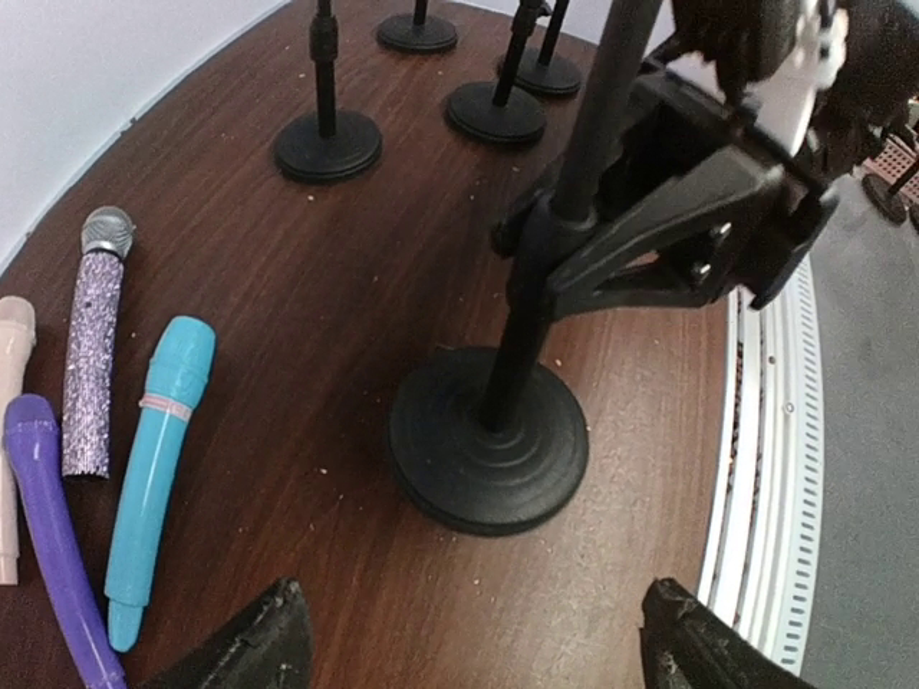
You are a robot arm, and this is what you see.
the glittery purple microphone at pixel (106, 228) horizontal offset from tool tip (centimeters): left: 31.2
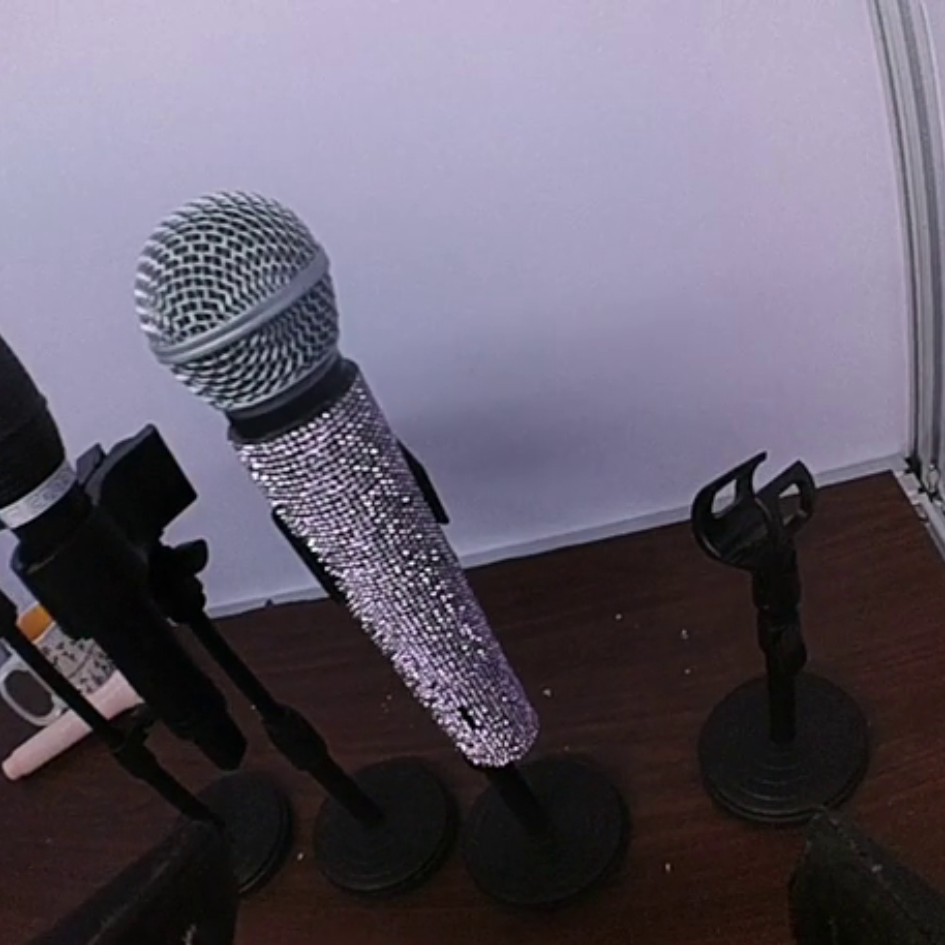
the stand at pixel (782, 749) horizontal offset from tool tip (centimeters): right: 17.4
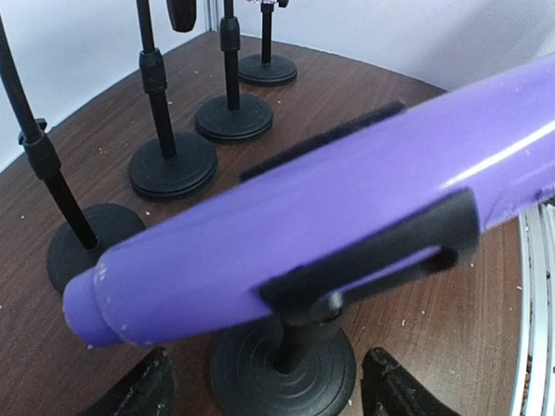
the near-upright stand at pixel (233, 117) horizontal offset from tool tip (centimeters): left: 4.7
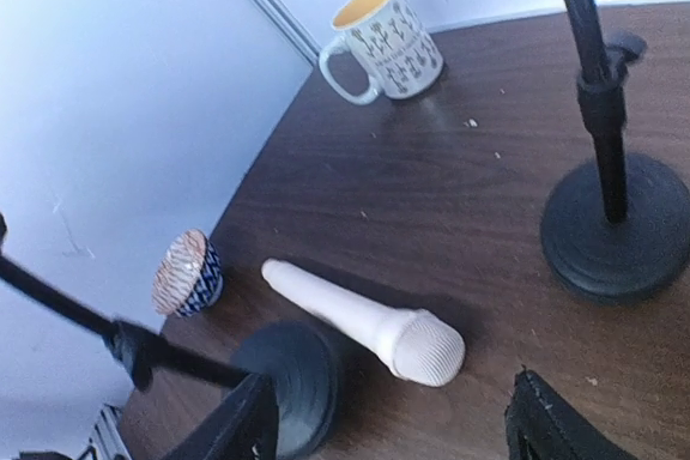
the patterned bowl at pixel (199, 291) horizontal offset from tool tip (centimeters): left: 20.9
